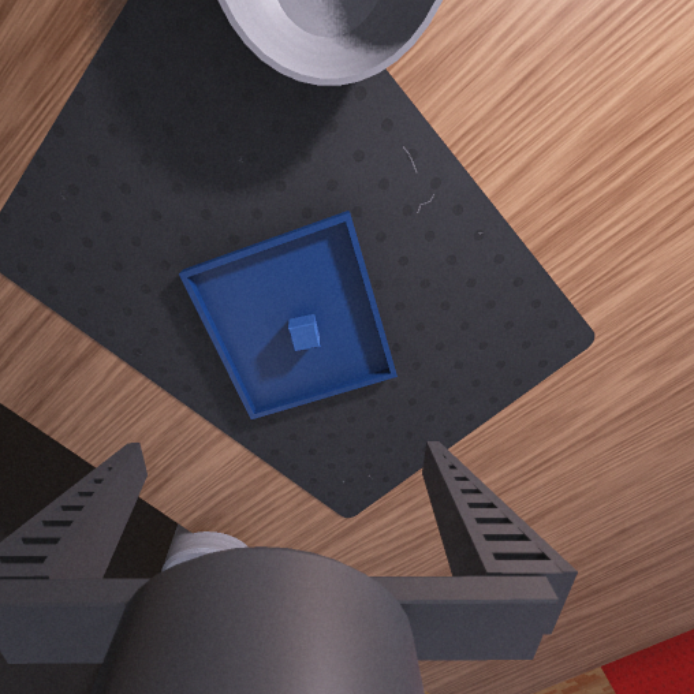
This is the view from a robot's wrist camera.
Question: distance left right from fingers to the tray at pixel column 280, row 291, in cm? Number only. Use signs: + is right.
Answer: -1.3

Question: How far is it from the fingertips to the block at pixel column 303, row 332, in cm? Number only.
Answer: 15.1

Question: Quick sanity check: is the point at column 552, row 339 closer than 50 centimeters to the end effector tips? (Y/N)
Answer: Y

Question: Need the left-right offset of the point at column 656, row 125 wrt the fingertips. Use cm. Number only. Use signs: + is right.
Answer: 21.7

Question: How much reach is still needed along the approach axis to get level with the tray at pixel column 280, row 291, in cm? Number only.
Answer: 16.8

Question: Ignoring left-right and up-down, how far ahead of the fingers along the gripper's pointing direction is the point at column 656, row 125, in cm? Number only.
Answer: 17.4

